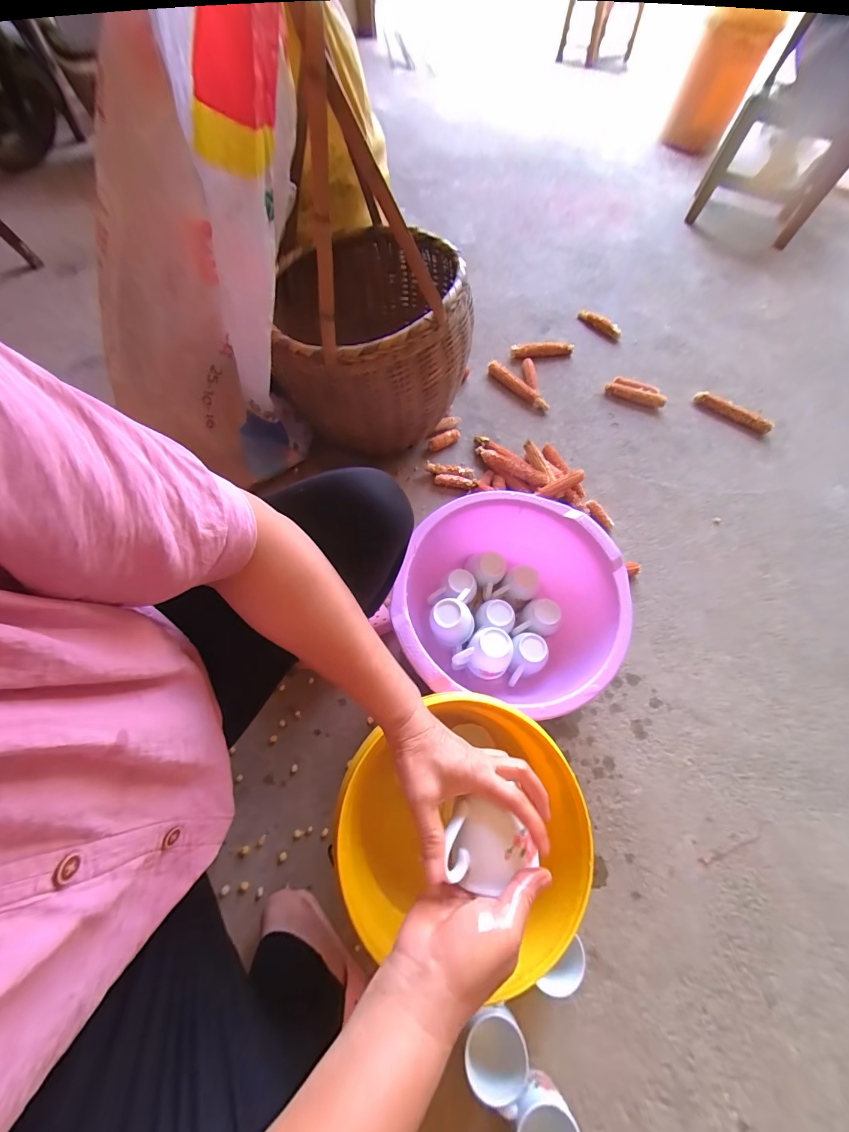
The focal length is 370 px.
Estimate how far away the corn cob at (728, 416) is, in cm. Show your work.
Endpoints: (694, 395), (771, 432)
Actual size ≈ 22.5 cm
Size in pixels = sqrt((771 - 694)^2 + (432 - 395)^2) = 85 px
Distance = focal length * actual size / size in pixels = 370 * 22.5 / 85 = 97.9 cm
